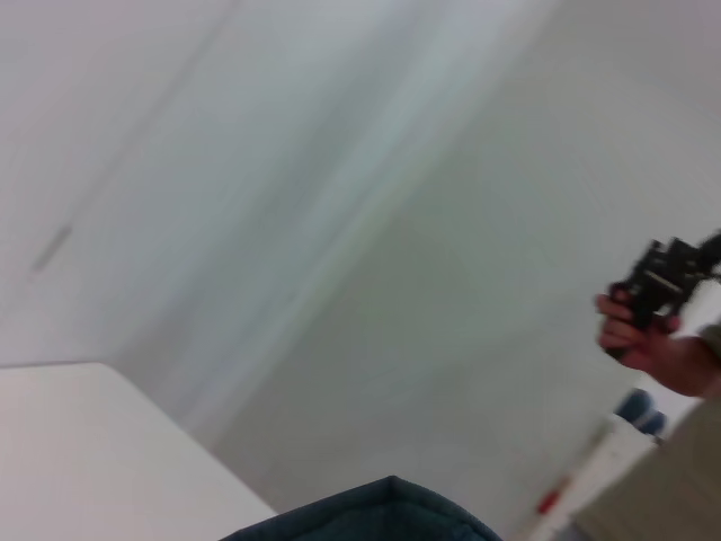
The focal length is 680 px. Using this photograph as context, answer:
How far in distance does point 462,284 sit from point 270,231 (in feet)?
2.515

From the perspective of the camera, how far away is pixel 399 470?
1585 millimetres

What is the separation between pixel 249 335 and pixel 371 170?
0.353 m

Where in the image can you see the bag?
(383, 519)

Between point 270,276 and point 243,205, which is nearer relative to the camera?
point 243,205

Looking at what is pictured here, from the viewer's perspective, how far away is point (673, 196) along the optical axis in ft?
5.085

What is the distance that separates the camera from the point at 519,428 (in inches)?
62.53

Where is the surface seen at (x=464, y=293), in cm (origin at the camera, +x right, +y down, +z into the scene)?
(25.7, 4.7, 157.8)

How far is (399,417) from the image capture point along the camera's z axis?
1.582 metres

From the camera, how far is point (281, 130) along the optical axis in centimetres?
71.4

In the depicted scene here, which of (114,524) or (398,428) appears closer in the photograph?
(114,524)

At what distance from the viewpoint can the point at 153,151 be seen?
550 millimetres

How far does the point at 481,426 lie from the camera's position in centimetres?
158.5

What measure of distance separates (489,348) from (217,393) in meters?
0.639

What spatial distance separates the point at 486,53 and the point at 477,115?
35.3 centimetres

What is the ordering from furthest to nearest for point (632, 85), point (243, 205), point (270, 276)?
1. point (632, 85)
2. point (270, 276)
3. point (243, 205)

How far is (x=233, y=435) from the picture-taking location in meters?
1.580

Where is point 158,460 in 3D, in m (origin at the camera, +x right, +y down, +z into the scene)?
(-0.188, 0.180, 0.666)
